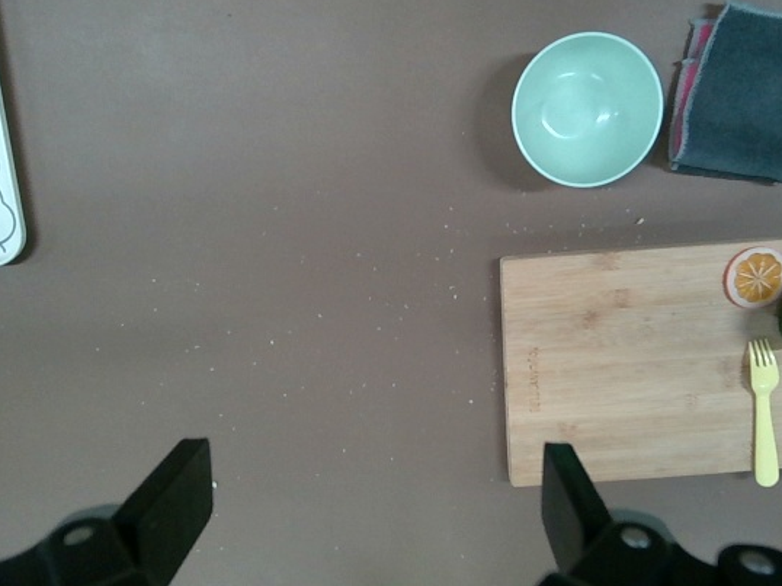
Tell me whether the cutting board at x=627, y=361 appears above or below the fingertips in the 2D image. above
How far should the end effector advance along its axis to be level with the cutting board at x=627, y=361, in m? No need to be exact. 0.36 meters
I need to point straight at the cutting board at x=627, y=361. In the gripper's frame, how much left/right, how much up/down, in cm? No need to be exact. 21 centimeters right, 9 centimeters down
